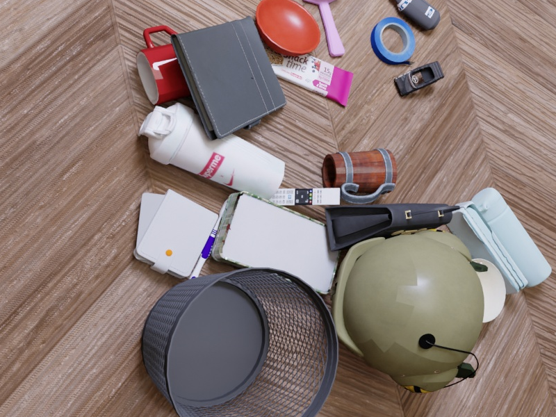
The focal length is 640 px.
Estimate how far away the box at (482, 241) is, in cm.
121.3
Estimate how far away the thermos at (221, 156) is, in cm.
99.0
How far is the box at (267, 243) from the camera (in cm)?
102.6
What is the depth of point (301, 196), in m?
1.051
